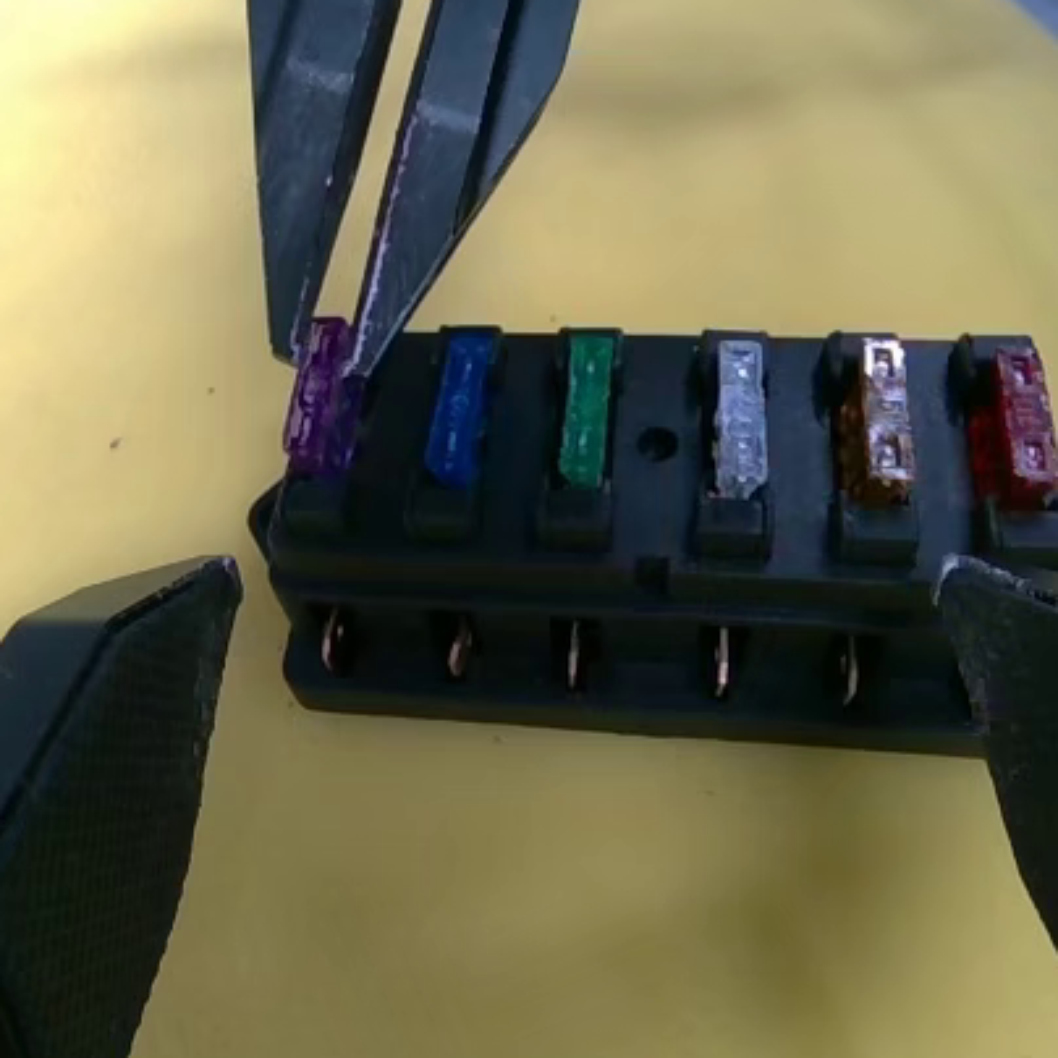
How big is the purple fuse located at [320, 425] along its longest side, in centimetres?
Maybe 1.9 cm.
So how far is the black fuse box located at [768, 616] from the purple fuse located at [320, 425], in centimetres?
Best guess: 5.5 cm.
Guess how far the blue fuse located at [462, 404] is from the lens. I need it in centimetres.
It's 12.0 cm away.
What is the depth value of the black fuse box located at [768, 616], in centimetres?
Its depth is about 11.4 cm.
